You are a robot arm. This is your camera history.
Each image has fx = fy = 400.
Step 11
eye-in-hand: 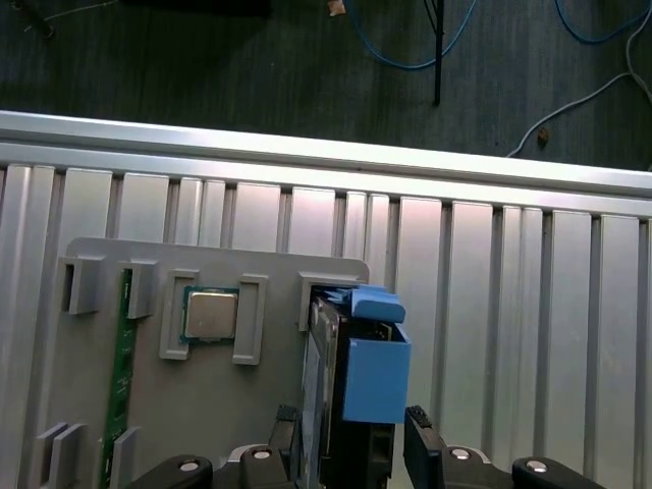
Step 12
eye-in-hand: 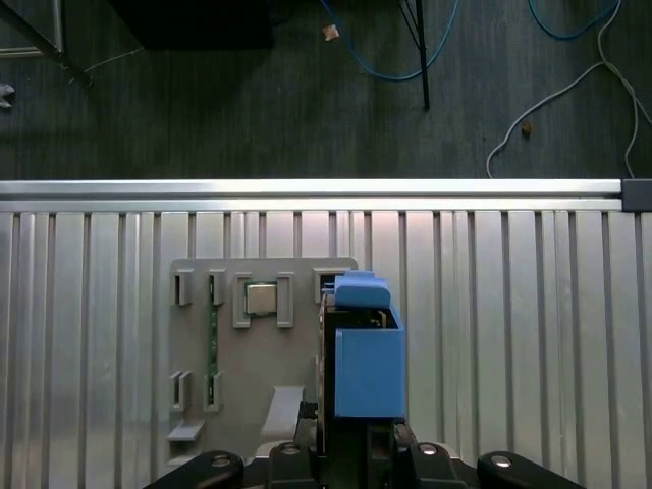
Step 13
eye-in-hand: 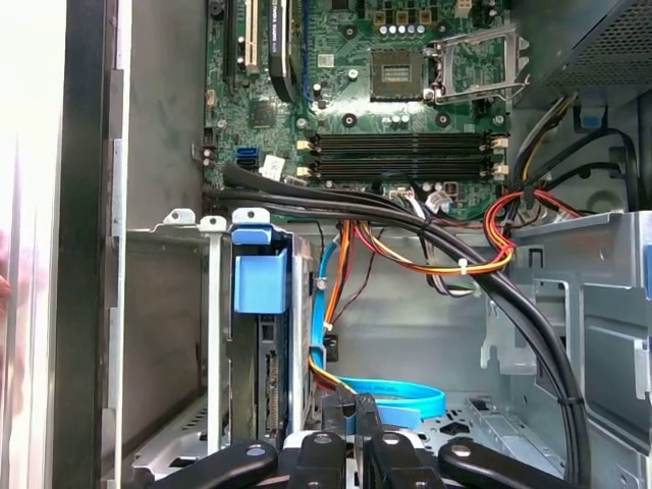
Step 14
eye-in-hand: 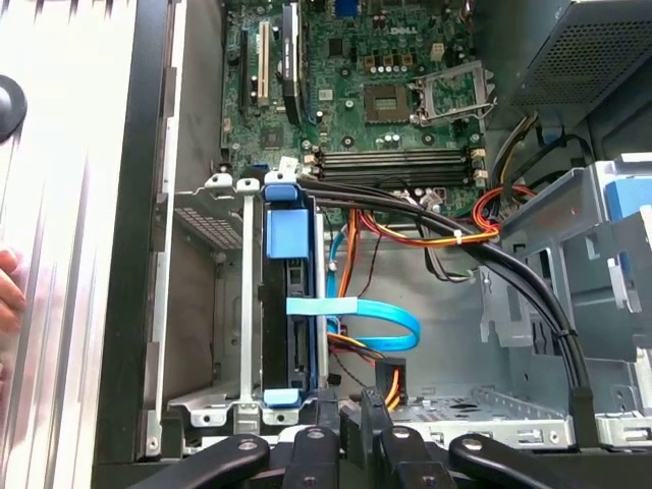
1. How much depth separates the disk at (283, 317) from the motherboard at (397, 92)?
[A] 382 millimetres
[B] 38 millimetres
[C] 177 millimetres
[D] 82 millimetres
[C] 177 millimetres
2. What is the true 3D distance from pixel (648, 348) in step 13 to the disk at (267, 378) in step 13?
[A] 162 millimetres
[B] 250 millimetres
[A] 162 millimetres
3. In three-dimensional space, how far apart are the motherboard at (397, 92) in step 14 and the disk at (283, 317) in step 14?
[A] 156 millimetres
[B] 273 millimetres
[B] 273 millimetres
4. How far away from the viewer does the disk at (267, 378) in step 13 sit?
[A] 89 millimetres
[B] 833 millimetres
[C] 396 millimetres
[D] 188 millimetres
[D] 188 millimetres
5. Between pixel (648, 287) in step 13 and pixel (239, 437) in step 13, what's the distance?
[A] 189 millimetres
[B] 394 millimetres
[A] 189 millimetres
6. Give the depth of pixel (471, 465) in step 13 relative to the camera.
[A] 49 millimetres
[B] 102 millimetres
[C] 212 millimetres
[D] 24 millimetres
[B] 102 millimetres
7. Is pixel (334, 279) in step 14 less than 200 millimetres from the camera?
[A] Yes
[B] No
[B] No
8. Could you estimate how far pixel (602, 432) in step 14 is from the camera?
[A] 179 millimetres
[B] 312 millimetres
[A] 179 millimetres
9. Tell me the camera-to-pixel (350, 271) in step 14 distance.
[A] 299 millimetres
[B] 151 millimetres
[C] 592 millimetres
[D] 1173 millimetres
[A] 299 millimetres
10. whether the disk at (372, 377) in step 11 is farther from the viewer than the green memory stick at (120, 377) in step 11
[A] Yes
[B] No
[B] No
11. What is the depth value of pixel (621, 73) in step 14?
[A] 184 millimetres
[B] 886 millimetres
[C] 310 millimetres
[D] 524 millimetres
[C] 310 millimetres
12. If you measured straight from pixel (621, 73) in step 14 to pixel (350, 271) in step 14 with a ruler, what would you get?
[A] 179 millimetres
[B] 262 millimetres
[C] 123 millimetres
[B] 262 millimetres
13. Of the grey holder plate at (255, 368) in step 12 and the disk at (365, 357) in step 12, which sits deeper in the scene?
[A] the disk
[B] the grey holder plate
[B] the grey holder plate
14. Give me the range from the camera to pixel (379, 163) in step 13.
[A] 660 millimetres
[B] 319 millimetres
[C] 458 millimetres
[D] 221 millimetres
[B] 319 millimetres
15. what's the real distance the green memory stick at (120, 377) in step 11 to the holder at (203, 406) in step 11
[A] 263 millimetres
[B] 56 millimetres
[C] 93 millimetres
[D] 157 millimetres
[B] 56 millimetres
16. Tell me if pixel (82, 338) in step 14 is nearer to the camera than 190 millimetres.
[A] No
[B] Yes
[A] No
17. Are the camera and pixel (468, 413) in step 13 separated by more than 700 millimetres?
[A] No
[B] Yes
[A] No
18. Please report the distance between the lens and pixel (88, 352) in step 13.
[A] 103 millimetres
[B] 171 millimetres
[B] 171 millimetres
